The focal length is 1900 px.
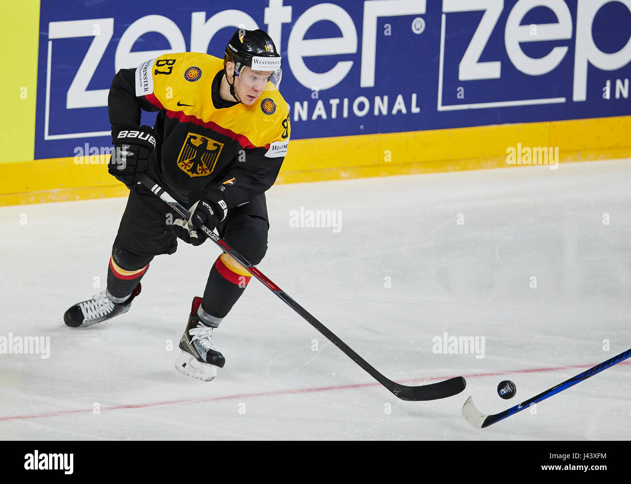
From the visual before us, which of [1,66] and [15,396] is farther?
[1,66]

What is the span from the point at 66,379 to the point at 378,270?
9.73ft

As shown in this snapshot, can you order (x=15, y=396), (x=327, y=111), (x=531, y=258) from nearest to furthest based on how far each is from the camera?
(x=15, y=396) → (x=531, y=258) → (x=327, y=111)

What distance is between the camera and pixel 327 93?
40.9 feet

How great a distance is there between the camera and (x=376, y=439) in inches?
240

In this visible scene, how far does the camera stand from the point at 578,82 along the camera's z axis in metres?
13.9

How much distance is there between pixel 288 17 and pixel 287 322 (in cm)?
425

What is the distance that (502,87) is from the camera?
13453 mm

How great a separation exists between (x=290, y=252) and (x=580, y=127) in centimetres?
476

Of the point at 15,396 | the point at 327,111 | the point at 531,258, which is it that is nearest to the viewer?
the point at 15,396

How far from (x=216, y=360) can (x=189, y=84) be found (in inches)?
39.7

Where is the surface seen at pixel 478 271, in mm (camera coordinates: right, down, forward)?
(817, 149, 9523)

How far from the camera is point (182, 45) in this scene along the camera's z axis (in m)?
11.4

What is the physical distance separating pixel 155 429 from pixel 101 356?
3.83 ft

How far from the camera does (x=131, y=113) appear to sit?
277 inches

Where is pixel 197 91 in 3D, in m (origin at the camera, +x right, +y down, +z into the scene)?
(-0.43, -0.54, 6.87)

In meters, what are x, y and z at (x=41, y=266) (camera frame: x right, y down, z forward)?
(-1.33, 0.12, 9.17)

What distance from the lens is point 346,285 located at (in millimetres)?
9070

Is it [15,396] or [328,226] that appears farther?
[328,226]

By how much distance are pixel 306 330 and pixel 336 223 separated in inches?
117

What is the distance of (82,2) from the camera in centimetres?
1081

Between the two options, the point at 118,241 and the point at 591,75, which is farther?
the point at 591,75

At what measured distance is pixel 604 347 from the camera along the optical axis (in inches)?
304
